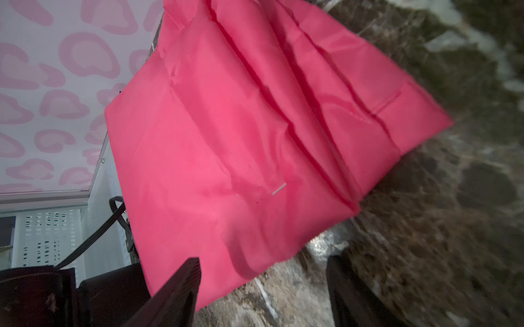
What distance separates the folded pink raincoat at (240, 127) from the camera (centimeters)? 10.5 cm
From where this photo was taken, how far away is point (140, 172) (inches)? 6.9 in
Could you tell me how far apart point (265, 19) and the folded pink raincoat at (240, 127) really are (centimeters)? 6.7 cm
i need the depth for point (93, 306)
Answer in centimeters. 16.4 cm
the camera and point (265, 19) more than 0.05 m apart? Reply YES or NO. YES
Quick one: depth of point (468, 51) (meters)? 0.076 m
